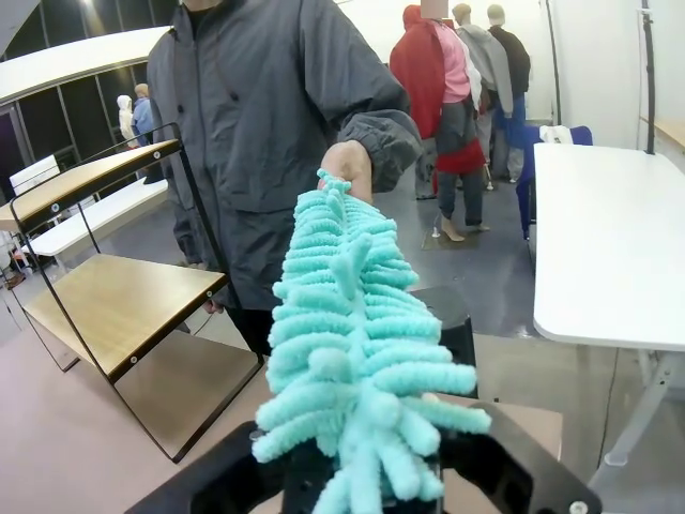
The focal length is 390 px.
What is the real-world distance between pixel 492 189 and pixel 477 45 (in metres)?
1.211

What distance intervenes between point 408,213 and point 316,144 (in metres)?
2.453

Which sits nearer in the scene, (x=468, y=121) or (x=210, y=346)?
(x=210, y=346)

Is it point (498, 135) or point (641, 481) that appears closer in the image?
point (641, 481)

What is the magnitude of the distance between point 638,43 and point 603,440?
310.4cm

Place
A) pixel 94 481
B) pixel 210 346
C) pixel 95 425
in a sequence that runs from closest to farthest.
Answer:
pixel 94 481
pixel 95 425
pixel 210 346

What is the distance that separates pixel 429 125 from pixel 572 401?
158.9cm

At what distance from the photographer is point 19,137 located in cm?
431.2

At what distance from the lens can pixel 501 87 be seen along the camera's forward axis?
8.611 ft

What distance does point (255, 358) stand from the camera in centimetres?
57.5

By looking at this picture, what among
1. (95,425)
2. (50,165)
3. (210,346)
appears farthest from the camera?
(50,165)

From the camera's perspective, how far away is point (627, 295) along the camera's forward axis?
1.742 feet

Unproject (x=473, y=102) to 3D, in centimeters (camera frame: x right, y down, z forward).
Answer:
(77.7, -97.6, 207.8)

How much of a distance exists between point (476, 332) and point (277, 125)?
141.3 cm

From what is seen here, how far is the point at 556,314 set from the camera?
1.753 feet

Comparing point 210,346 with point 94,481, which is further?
point 210,346

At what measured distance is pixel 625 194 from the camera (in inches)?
33.30

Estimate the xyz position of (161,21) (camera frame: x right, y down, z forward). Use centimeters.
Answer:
(-316.7, -423.7, 523.5)

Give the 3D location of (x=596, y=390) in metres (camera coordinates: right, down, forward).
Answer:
(0.996, 0.489, 1.236)

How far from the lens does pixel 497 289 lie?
1.901 metres

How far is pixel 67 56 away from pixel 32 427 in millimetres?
6352

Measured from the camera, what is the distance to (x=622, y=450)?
24.15 inches

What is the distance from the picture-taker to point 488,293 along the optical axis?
6.210 feet
